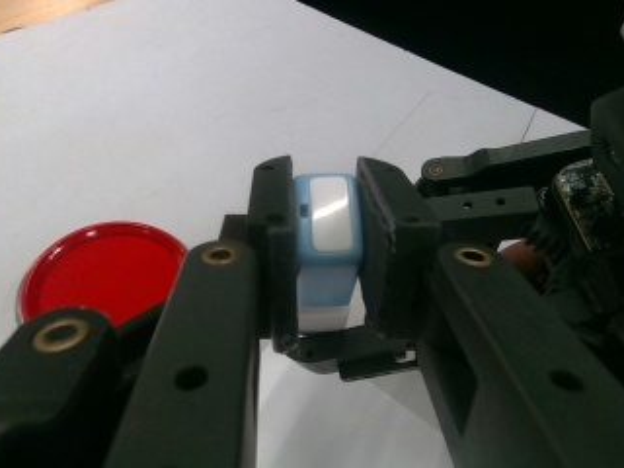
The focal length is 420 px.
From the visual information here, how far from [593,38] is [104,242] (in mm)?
713

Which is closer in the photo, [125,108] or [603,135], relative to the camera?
[603,135]

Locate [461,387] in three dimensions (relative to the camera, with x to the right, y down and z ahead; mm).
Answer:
(26, 27, 75)

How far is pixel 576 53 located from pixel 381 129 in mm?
485

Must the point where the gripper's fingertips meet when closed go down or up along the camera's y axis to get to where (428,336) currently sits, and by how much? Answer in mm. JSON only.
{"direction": "down", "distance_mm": 25}

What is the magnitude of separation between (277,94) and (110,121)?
0.133 meters

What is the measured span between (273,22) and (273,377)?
14.51 inches

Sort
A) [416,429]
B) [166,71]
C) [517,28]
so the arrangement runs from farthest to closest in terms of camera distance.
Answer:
[517,28], [166,71], [416,429]

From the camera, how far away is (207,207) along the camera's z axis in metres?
0.252

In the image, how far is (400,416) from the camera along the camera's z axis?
19.6cm

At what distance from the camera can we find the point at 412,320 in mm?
91

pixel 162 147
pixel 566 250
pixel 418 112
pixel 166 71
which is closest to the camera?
pixel 566 250

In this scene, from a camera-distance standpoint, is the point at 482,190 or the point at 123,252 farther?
the point at 123,252

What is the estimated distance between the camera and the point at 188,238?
0.766 feet

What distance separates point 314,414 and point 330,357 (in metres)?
0.072

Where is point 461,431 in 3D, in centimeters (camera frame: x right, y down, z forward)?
(2.4, 3.2, 7.0)

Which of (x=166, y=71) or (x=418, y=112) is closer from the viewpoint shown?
(x=166, y=71)

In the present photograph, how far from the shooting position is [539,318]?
63 millimetres

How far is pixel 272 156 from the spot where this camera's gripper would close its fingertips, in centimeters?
19.6

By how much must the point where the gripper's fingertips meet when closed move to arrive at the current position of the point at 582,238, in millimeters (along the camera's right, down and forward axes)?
(77, 6, 15)

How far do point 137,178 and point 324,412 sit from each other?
17.3 centimetres

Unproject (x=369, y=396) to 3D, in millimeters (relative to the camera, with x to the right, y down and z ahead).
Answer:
(27, 76, 199)

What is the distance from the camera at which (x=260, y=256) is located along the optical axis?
8.5 centimetres

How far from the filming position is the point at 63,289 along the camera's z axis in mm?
185

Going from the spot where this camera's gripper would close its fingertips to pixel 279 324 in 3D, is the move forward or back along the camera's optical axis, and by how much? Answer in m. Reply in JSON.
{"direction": "back", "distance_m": 0.018}

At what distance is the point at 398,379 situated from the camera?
0.682ft

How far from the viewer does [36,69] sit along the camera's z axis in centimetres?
30.0
